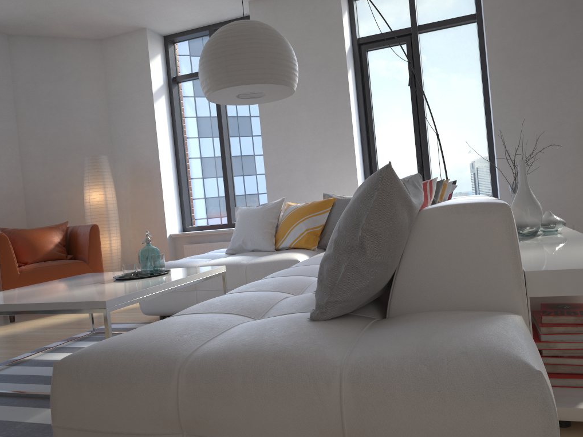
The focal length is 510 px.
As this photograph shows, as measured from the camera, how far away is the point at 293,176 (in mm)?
5334

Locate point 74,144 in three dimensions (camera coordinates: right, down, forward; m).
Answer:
(-2.54, -0.87, 5.93)

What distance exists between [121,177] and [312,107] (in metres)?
2.51

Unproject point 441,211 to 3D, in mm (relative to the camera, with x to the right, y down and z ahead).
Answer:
(441, -20, 1497)

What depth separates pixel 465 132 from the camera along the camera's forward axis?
5.17m

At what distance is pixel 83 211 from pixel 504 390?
18.9ft

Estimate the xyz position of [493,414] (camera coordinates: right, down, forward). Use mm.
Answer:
(391, 378, 981)

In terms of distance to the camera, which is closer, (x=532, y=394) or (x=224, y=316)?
(x=532, y=394)

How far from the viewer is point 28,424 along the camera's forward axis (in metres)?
2.00

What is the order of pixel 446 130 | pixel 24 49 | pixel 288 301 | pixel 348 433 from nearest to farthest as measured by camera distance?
1. pixel 348 433
2. pixel 288 301
3. pixel 446 130
4. pixel 24 49

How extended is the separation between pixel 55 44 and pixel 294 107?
9.66ft

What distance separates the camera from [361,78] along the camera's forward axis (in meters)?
5.44

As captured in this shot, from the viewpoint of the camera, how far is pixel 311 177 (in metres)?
5.27

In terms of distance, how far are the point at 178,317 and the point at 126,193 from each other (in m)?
4.67

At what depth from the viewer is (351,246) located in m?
1.42

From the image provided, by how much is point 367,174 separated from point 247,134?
5.06 feet

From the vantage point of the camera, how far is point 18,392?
236cm

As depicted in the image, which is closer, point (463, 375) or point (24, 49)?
point (463, 375)

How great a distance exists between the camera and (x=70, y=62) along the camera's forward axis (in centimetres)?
594

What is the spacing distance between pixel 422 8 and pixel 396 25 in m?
0.30

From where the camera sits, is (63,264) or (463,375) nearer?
(463,375)

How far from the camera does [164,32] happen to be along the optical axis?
19.9 feet

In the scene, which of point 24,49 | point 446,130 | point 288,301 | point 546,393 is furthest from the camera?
point 24,49
